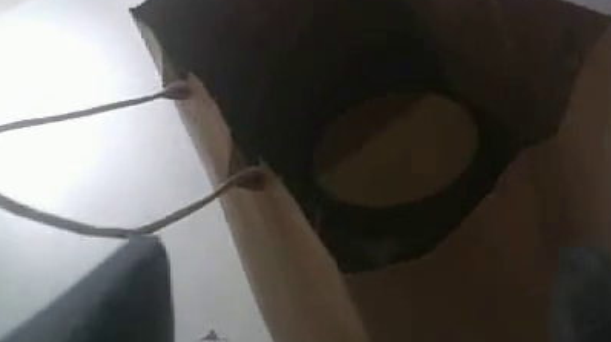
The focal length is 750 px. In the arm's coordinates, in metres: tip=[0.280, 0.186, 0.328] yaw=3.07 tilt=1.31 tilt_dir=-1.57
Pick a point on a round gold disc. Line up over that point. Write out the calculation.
Round gold disc: at (392, 147)
Spot straight below the gripper: below the picture
Offset right in the picture ~ -0.022 m
Offset up in the picture ~ 0.237 m
Picture right, in the arm's axes = (cos(yaw), sin(yaw)) = (cos(3.07), sin(3.07)) = (-0.997, 0.072)
Picture up, in the arm's axes = (-sin(yaw), cos(yaw)) = (-0.072, -0.997)
Move = offset right * picture right + offset up * picture up = -0.022 * (-0.997, 0.072) + 0.237 * (-0.072, -0.997) = (0.005, -0.238) m
New position = tip + move = (0.280, 0.186) + (0.005, -0.238) = (0.285, -0.052) m
Length of the move = sqrt(0.005**2 + (-0.238)**2) = 0.238 m
Already lined up (within 0.02 m)? 0.238 >= 0.02, so no
